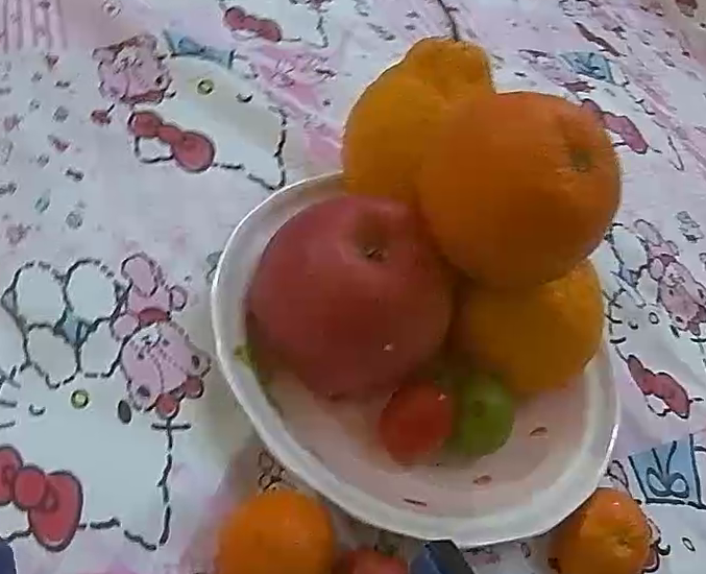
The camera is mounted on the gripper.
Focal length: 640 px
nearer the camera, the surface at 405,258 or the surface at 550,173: the surface at 550,173
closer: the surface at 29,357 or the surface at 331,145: the surface at 29,357
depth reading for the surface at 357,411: 27.4 cm
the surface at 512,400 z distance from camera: 27.1 cm
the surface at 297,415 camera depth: 25.8 cm
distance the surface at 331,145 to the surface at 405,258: 14.1 cm
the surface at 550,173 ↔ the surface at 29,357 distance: 21.2 cm
